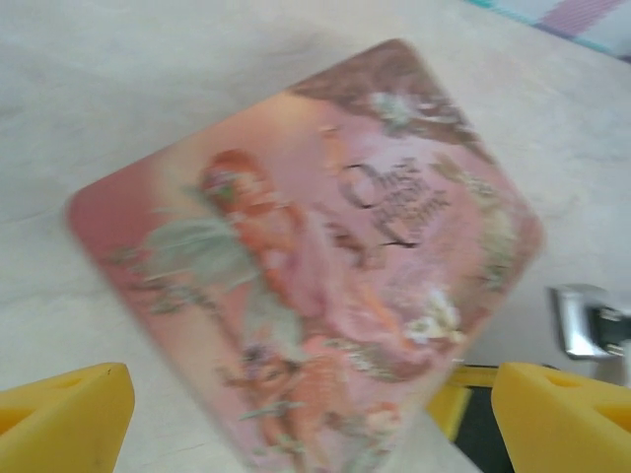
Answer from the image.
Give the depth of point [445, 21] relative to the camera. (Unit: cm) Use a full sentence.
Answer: Point [445, 21] appears at a camera distance of 44.1 centimeters.
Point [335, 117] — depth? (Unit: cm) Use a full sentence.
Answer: Along the camera's viewing axis, point [335, 117] is 22.3 centimeters out.
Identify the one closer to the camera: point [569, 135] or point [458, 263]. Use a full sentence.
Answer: For point [569, 135] versus point [458, 263], closer to the camera is point [458, 263].
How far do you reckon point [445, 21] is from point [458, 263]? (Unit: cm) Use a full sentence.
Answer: In the real scene, point [445, 21] and point [458, 263] are separated by 34.3 centimeters, point to point.
